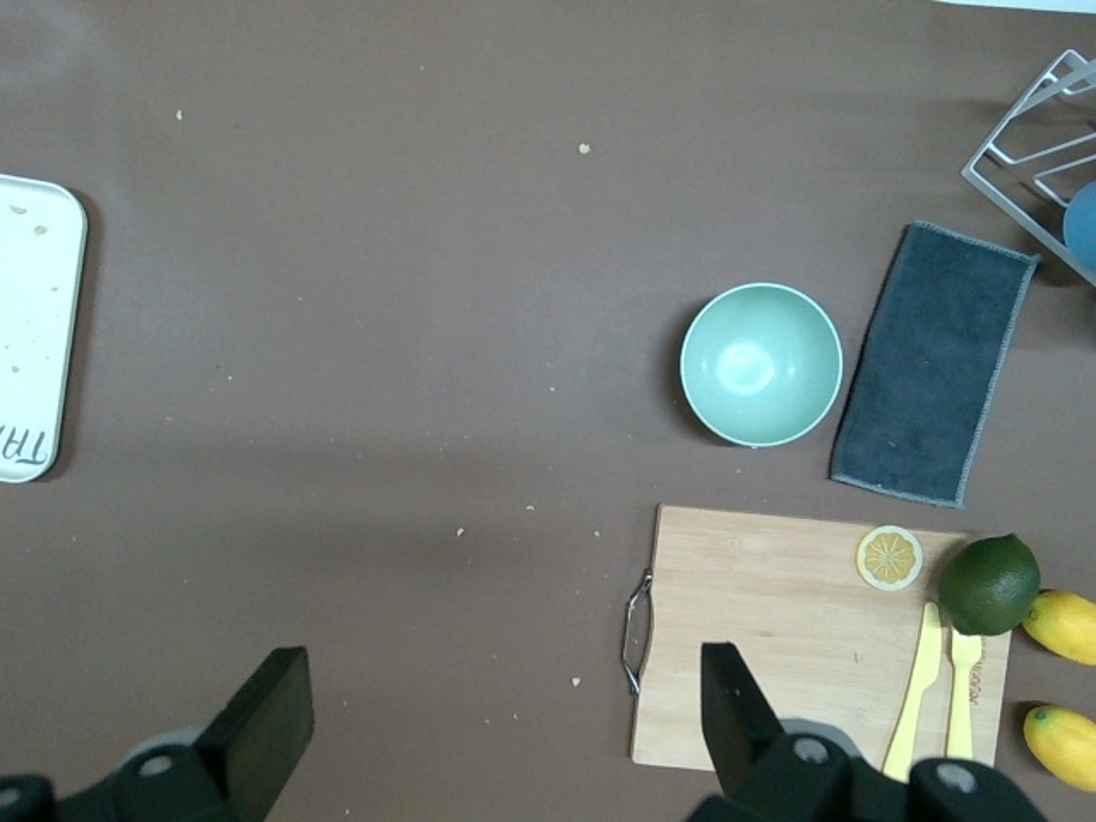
Prompt: Would panning the wrist camera slightly left bring the wooden cutting board seen at column 771, row 586 nearer the image centre?
Response: No.

Prompt: Would turning the camera left swing it toward or away from the cream rectangular bear-printed tray seen at column 43, row 223?
Response: Toward.

